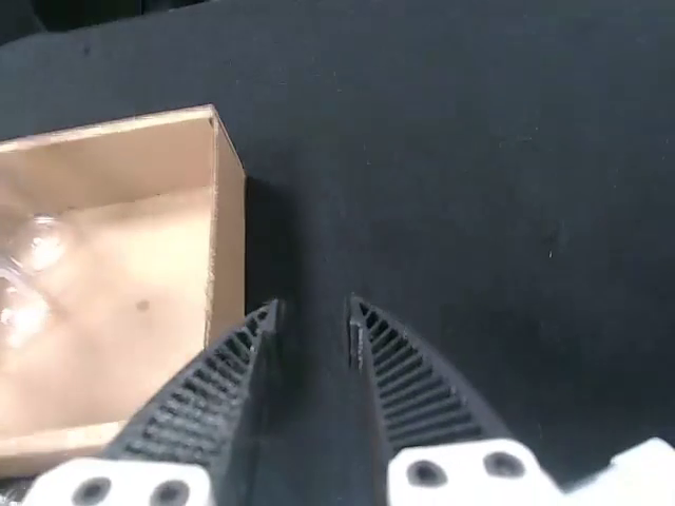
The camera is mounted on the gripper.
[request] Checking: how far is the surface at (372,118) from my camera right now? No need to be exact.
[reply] 11 inches.
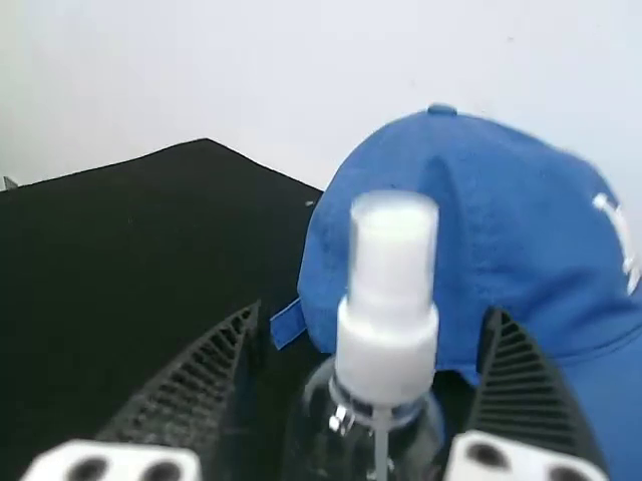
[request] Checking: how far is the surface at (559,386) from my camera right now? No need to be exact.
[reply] 4 inches.
